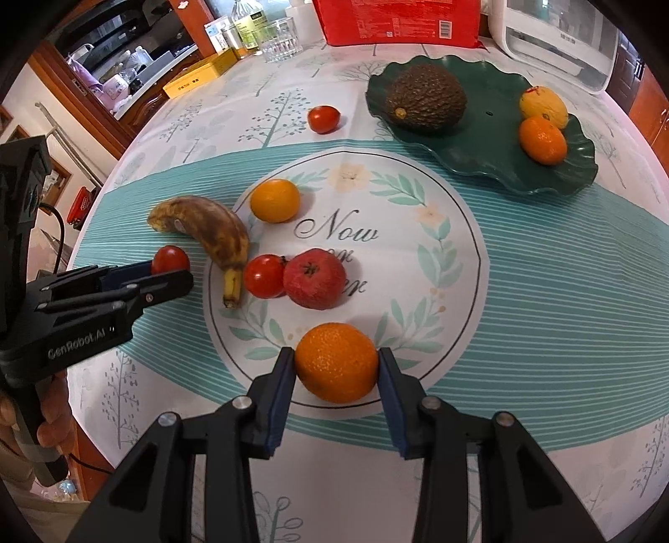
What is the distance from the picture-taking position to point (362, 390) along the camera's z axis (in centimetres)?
10.3

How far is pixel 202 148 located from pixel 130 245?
0.149 meters

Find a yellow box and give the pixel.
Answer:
[200,75]

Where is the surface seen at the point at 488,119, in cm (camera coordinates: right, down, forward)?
(14.7, -16.2, 17.2)

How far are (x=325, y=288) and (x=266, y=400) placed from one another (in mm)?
69

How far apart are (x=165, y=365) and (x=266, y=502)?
0.129 m

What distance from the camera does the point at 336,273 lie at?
0.136 m

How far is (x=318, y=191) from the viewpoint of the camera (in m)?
0.185

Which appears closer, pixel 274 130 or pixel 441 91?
pixel 441 91

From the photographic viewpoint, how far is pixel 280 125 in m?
0.230

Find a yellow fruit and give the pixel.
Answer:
(542,105)

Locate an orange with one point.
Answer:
(542, 139)

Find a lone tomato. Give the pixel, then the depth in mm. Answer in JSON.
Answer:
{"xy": [323, 119], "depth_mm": 193}

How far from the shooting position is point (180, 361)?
6.44 inches

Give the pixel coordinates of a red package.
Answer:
[397,18]

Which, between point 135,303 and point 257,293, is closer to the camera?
point 135,303

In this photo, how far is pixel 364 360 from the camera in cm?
10.3

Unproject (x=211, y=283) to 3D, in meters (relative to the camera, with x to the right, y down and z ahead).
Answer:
(-0.095, -0.003, 0.179)

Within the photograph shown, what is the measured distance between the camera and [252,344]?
0.156 meters

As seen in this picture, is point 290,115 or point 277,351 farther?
point 290,115

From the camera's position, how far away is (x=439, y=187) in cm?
16.5

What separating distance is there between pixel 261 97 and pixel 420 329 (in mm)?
353

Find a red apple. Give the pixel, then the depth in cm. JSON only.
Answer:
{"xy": [314, 278], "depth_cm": 13.3}
